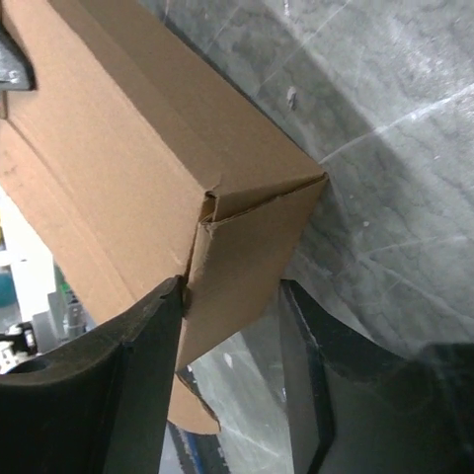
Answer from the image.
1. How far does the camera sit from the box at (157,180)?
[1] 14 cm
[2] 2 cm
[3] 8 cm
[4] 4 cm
[1] 14 cm
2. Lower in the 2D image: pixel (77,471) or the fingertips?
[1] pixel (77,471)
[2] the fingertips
[1] pixel (77,471)
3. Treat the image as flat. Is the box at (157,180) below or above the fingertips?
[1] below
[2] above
[2] above
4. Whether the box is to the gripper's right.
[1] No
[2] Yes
[1] No
